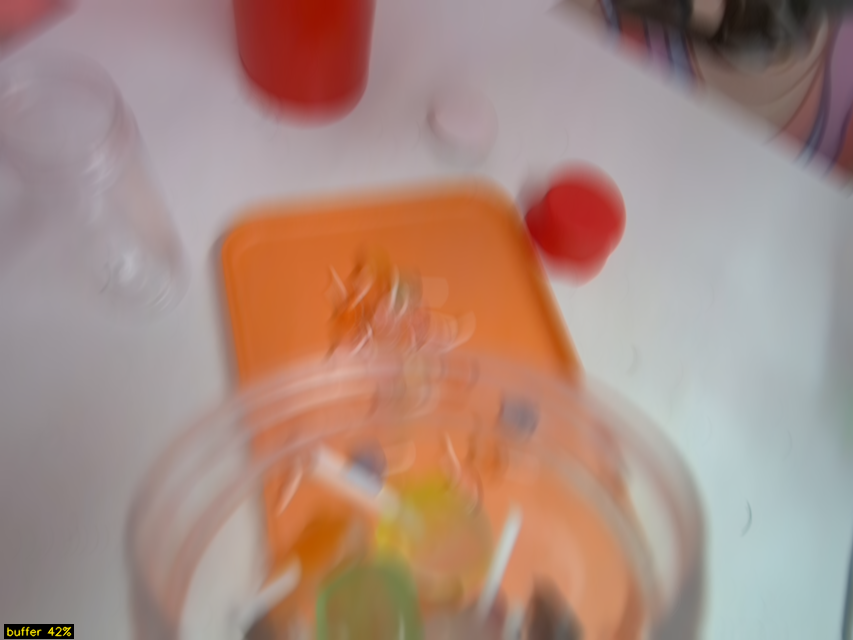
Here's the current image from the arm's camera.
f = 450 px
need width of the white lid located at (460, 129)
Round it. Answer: ~0.06 meters
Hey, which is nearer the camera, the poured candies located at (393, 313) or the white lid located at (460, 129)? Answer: the poured candies
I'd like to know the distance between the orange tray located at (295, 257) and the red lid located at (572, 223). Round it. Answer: ~0.20 meters
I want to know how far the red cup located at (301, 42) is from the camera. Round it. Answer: ~0.32 meters
